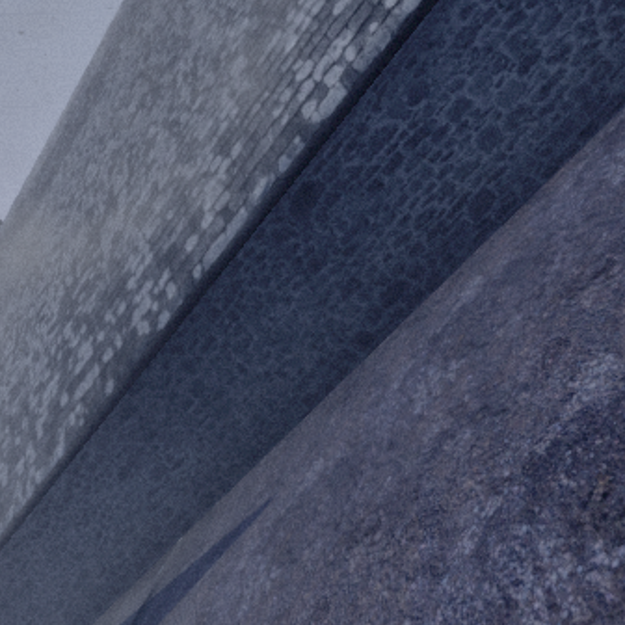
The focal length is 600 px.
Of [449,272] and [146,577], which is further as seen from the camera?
[146,577]

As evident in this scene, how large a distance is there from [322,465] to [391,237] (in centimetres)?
341

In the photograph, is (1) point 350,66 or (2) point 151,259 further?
(2) point 151,259

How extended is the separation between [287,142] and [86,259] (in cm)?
660

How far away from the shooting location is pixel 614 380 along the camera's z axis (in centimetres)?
487

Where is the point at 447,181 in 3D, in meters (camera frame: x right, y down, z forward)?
(1.90, -1.93, 8.64)

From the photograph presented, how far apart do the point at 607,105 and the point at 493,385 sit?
4261 mm

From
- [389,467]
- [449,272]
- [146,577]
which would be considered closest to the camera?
[389,467]

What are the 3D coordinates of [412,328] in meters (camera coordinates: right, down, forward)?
(1.41, 0.14, 9.24)

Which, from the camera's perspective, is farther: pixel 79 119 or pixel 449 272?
pixel 79 119

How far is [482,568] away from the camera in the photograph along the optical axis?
4837 millimetres

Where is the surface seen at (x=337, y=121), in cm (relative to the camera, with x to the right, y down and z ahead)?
(35, -276, 829)

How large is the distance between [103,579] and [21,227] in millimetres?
9957

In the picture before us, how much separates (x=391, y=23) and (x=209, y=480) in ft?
29.0

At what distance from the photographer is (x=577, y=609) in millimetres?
3974

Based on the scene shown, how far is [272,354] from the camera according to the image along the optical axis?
10.5 m

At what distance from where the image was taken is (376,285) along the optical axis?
9.57m

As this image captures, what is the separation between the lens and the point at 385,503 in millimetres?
6612

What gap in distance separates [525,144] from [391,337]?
3.47m

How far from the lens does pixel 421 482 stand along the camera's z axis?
6.28m

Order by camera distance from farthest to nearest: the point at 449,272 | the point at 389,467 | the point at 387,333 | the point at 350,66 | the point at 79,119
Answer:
the point at 79,119 → the point at 387,333 → the point at 449,272 → the point at 350,66 → the point at 389,467

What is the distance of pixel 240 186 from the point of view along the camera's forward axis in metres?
9.47

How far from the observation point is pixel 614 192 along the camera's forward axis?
6.65m
